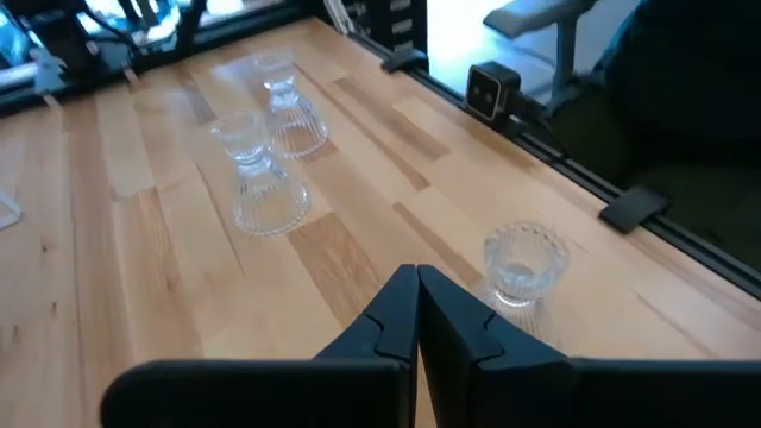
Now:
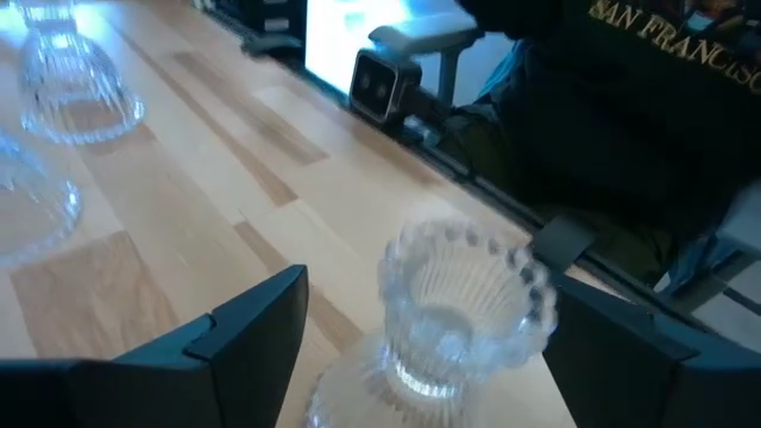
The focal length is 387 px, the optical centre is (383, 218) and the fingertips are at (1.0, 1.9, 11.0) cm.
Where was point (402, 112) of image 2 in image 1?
[506, 112]
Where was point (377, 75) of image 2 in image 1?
[485, 87]
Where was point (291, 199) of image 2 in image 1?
[426, 185]
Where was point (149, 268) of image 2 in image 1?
[350, 232]
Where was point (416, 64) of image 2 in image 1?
[517, 73]
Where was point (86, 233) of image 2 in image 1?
[315, 213]
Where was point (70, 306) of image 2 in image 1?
[317, 251]
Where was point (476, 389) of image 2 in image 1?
[542, 296]
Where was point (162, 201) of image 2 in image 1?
[349, 192]
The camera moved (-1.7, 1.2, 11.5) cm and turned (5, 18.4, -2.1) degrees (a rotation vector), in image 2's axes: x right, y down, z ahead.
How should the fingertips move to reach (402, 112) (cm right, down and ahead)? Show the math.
Match in image 1: (506, 112)
Lens distortion: small
Corrected for the turn = (506, 112) rotated by (-5, -18.4, 2.1) degrees = (380, 154)
Parallax in y = 154 - 112 = 42 px
Pixels from centre = 154 - 218 = -64 px
Depth = (focal length · move down - pixels from centre · move ahead) / parallax = (387 · 1.2 - (-64) · 11.5) / 42 = (464.4 - (-736)) / 42 = 1200.4 / 42 = 28.6 cm
Right of the camera = (x - centre x) · depth / focal length = (402 - 383) · 28.6 / 387 = 1.4 cm
Down from the camera = (y - centre y) · depth / focal length = (112 - 218) · 28.6 / 387 = -7.8 cm
Offset = (right, down, depth) - fingertips = (1.4, -7.8, 28.6) - (1.0, 1.9, 11.0) = (0.4, -9.7, 17.6) cm
Between the fingers? no
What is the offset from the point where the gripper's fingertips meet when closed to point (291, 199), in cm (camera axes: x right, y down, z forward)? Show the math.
Match in image 1: (426, 185)
Lens distortion: small
Corrected for the turn = (426, 185) rotated by (-5, -18.4, 2.1) degrees = (301, 218)
Parallax in y = 218 - 199 = 19 px
Pixels from centre = 218 - 218 = 0 px
Depth = (focal length · move down - pixels from centre · move ahead) / parallax = (387 · 1.2 - 0 · 11.5) / 19 = (464.4 - 0) / 19 = 464.4 / 19 = 24.4 cm
Right of the camera = (x - centre x) · depth / focal length = (291 - 383) · 24.4 / 387 = -5.8 cm
Down from the camera = (y - centre y) · depth / focal length = (199 - 218) · 24.4 / 387 = -1.2 cm
Offset = (right, down, depth) - fingertips = (-5.8, -1.2, 24.4) - (1.0, 1.9, 11.0) = (-6.8, -3.1, 13.4) cm
Between the fingers? no
